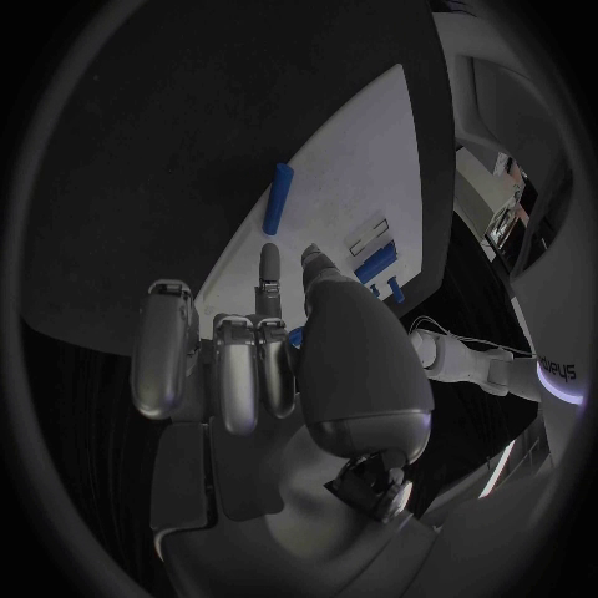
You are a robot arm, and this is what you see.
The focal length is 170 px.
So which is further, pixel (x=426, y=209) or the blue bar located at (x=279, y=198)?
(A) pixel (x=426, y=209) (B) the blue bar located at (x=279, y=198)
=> (A)
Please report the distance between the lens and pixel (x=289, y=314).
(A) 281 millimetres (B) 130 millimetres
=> (A)
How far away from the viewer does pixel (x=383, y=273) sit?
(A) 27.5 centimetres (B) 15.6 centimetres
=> (A)
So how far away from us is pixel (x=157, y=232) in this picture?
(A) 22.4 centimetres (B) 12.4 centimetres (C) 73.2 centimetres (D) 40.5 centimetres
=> (B)
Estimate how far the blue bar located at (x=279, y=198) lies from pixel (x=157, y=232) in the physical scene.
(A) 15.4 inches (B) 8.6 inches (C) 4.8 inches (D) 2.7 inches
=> (C)
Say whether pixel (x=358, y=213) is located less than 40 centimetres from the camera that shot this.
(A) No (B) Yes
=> (B)
